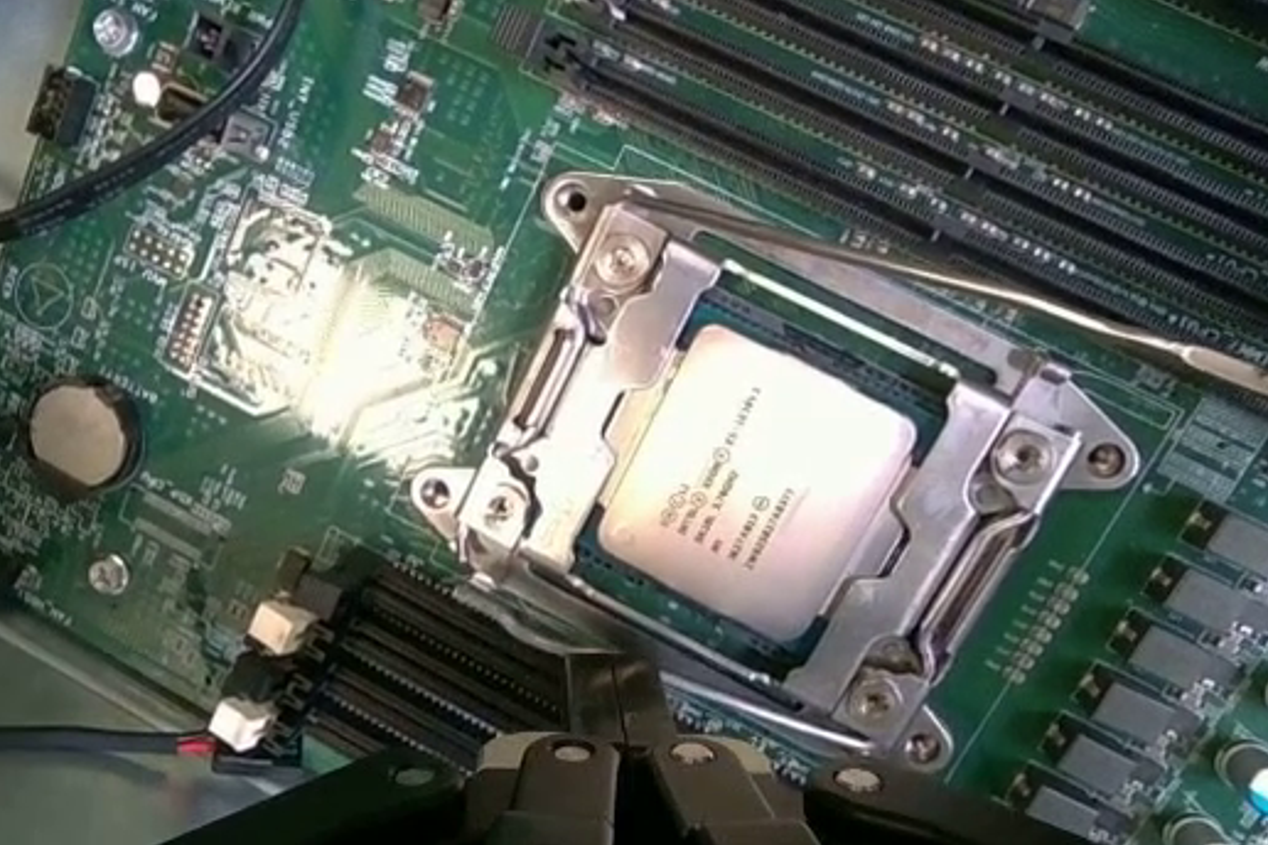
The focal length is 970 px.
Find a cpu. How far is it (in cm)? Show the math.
Location: (758, 480)
Endpoints: (691, 597), (817, 369)
Apparent size = sqrt((817 - 691)^2 + (597 - 369)^2) = 260 px
Actual size: about 4.2 cm
Distance from the camera = focal length * actual size / apparent size = 970 * 4.2 / 260 = 15.7 cm
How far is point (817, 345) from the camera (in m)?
0.15
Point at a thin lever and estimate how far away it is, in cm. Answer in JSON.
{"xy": [1033, 298], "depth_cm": 14.5}
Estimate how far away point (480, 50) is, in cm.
16.0
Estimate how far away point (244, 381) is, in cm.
17.7
